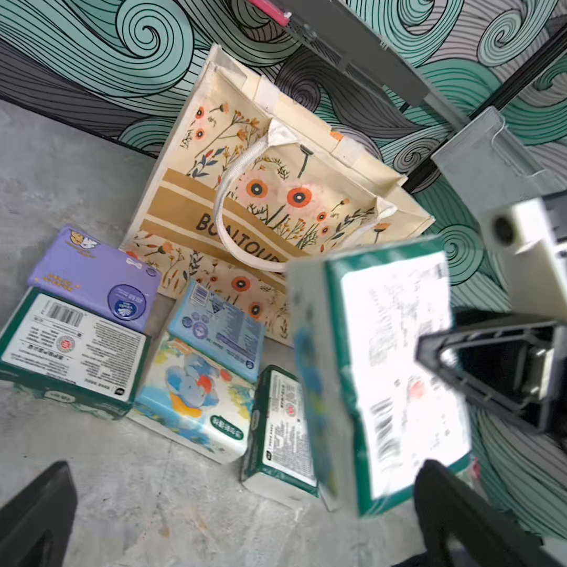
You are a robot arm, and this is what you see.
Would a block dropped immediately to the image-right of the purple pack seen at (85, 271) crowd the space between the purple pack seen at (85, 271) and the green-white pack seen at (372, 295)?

Yes.

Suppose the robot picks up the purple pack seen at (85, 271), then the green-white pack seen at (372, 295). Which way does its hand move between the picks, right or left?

Right.

